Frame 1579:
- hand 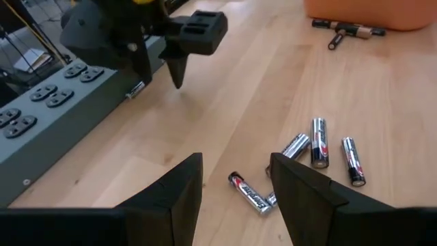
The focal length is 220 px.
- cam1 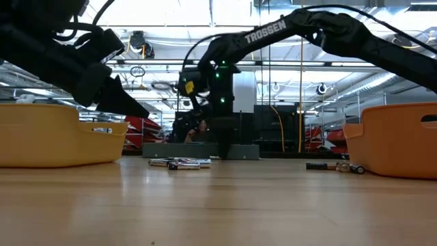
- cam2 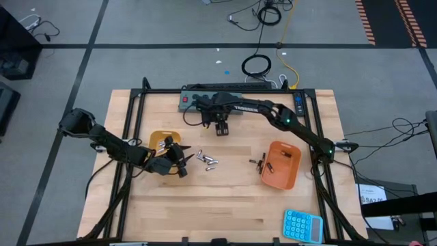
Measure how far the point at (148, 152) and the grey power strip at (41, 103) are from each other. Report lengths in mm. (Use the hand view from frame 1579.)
Approximately 159 mm.
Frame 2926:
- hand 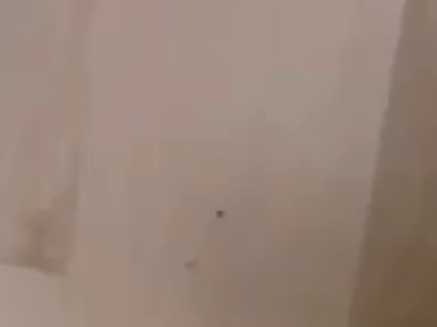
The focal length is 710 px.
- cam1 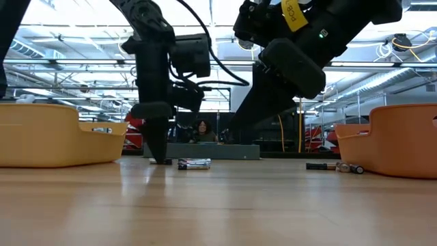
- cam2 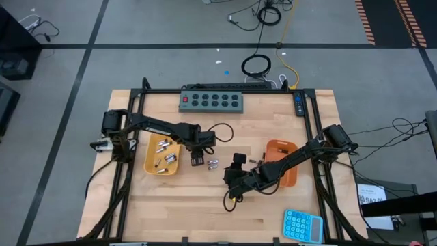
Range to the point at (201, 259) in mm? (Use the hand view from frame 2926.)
Approximately 119 mm.
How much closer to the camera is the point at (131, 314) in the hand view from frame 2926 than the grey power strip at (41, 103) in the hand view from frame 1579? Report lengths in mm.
148 mm.
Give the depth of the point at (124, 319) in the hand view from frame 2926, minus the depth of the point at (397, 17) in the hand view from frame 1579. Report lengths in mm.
-159 mm.
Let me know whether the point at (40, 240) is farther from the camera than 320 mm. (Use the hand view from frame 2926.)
No.
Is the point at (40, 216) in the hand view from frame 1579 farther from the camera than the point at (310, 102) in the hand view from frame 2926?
No.
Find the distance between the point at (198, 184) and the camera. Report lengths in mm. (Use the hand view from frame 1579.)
Approximately 92 mm.
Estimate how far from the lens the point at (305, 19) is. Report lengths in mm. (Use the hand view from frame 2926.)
Approximately 110 mm.
